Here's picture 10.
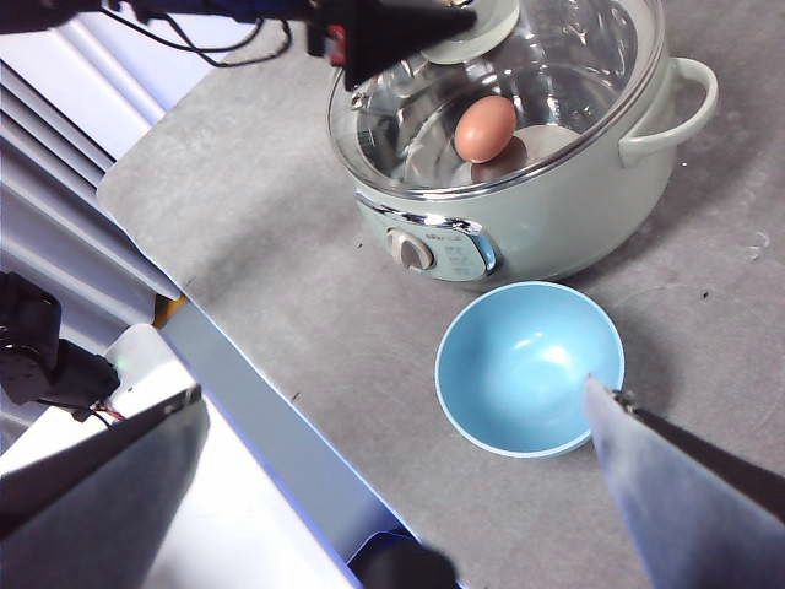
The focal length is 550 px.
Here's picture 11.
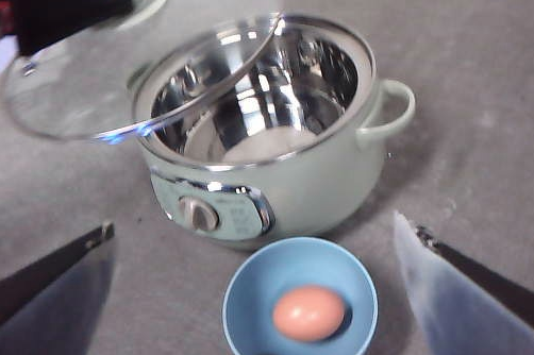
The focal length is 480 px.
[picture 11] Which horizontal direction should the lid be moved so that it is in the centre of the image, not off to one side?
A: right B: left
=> A
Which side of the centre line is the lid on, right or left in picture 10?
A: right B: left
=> A
